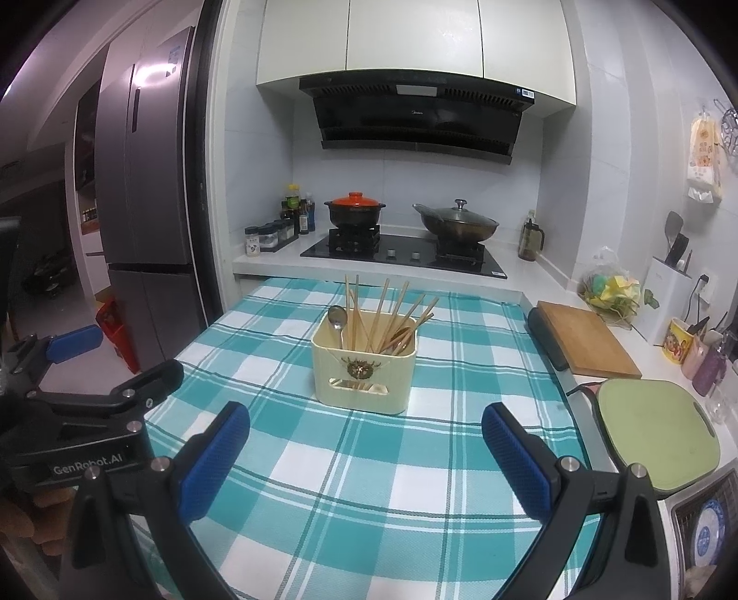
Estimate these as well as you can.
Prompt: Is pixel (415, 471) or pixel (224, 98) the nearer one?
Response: pixel (415, 471)

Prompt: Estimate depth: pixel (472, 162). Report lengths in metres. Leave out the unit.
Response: 1.116

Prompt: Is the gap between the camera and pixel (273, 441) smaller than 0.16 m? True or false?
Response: false

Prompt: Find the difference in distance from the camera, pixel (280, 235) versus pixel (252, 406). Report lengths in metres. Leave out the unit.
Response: 0.654

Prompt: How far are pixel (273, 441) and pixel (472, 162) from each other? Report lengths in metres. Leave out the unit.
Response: 1.341

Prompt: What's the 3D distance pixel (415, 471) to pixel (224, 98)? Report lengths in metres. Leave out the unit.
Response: 1.149

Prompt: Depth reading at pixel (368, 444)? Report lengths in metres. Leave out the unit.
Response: 0.401

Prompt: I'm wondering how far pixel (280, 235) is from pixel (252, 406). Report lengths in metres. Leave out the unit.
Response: 0.840

